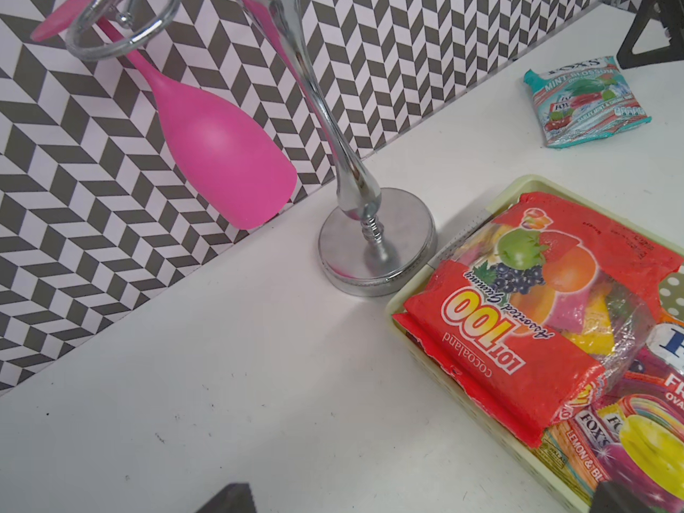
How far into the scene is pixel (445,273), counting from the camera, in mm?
278 mm
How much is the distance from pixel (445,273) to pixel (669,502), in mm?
192 mm
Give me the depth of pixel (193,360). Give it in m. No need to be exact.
0.45 m
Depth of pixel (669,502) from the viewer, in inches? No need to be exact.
6 in
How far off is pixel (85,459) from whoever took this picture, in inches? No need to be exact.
16 in
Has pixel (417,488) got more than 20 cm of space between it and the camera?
Yes
